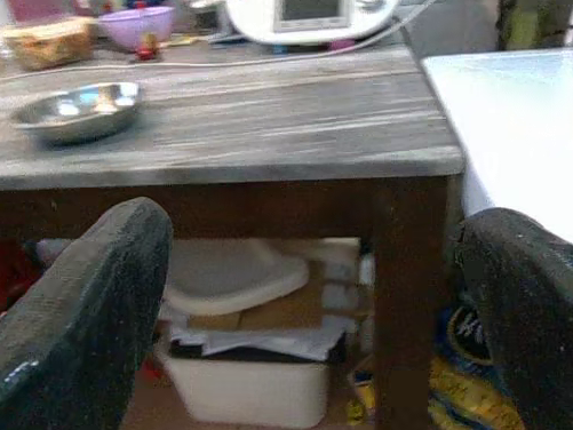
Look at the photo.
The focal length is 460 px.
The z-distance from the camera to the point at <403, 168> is 35.1 cm.
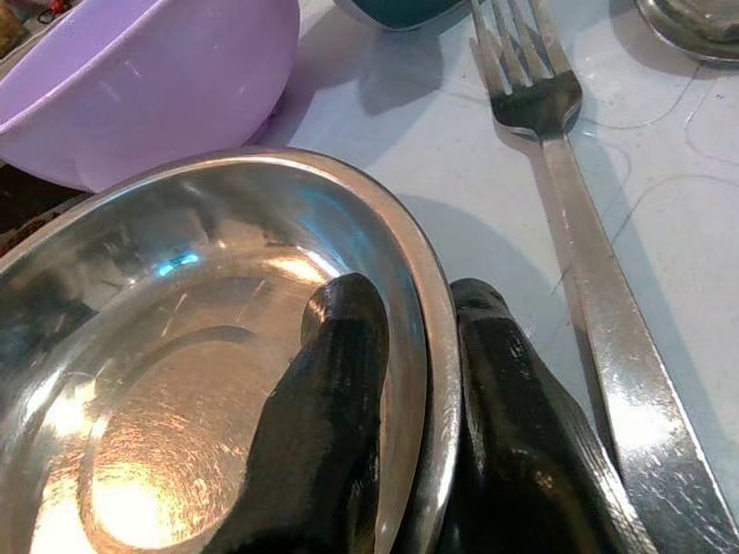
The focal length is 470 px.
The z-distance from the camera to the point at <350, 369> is 6.8 cm.
